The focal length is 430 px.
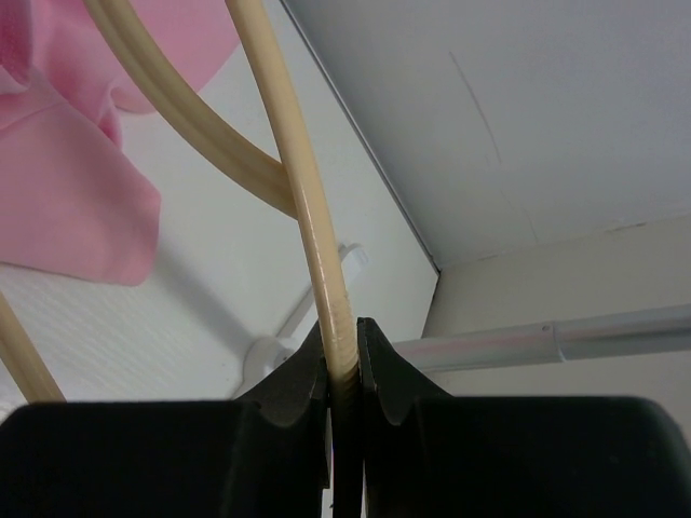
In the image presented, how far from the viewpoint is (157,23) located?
1.086ft

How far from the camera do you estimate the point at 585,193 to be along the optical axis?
0.612m

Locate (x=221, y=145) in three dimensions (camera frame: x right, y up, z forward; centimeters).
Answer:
(-3.0, 2.7, 9.6)

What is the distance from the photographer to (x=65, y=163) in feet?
0.852

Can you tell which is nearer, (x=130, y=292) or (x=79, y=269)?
(x=79, y=269)

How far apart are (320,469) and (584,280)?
2.011 feet

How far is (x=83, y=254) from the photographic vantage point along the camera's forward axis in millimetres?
276

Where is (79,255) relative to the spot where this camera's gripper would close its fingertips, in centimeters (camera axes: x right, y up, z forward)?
(-17.5, 2.7, 12.5)

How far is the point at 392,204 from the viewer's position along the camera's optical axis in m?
0.637

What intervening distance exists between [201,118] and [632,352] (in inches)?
8.86

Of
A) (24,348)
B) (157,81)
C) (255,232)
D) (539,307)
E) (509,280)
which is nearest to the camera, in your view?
(157,81)

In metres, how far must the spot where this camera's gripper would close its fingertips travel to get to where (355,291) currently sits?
0.369

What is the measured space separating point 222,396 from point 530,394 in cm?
39.0

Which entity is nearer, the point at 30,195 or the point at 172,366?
the point at 30,195

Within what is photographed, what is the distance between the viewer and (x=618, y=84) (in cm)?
50.8

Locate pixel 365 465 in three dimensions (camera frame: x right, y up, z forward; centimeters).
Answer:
(0.3, -4.8, 10.0)

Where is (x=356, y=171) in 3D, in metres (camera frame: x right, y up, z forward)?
(0.005, 0.125, 0.570)

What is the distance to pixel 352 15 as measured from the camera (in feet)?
1.791

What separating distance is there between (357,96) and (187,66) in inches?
12.03

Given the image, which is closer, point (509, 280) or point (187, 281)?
point (187, 281)

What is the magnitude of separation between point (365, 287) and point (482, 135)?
0.911 ft

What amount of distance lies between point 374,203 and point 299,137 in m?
0.507

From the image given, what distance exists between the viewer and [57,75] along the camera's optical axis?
0.258 metres

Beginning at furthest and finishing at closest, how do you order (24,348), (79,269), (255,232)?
(255,232), (79,269), (24,348)

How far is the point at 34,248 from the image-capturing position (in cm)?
25.3

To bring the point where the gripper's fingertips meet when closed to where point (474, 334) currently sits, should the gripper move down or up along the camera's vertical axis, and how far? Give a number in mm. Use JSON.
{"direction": "down", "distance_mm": 22}

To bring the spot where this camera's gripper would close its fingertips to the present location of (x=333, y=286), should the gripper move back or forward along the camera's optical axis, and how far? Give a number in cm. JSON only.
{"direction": "back", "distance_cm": 5.3}
